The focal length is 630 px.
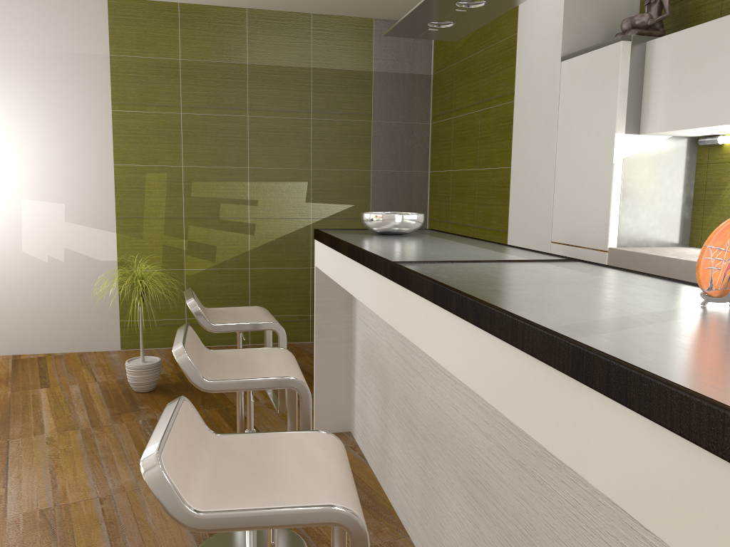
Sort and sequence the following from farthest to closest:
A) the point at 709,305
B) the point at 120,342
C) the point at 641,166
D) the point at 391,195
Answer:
the point at 391,195 → the point at 120,342 → the point at 641,166 → the point at 709,305

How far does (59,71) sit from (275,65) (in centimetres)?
163

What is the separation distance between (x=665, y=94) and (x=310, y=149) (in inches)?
120

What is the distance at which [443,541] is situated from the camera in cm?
212

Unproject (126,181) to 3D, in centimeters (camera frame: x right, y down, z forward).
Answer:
(-189, -73, 500)

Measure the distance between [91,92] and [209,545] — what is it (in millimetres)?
3779

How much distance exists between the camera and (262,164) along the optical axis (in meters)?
5.23

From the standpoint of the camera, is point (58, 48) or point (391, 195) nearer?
point (58, 48)

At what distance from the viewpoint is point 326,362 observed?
3.45m

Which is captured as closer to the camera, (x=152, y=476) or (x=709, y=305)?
(x=152, y=476)

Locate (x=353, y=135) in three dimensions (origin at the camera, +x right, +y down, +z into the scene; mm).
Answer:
(-100, -1171, 5369)

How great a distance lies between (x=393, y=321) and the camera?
6.28 feet

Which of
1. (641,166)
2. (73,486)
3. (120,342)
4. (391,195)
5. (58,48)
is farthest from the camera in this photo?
(391,195)

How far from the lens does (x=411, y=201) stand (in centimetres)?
557

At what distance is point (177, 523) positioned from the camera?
3.92 feet

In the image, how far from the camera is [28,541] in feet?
7.90

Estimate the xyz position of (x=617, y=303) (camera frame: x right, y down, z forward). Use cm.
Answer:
(52, 6, 131)

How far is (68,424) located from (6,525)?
1101 mm

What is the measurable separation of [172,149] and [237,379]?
137 inches

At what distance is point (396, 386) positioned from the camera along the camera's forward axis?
2639mm

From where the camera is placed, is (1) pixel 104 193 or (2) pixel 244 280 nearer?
(1) pixel 104 193

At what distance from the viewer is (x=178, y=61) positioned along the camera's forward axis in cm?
497

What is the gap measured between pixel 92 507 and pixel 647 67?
3184 mm
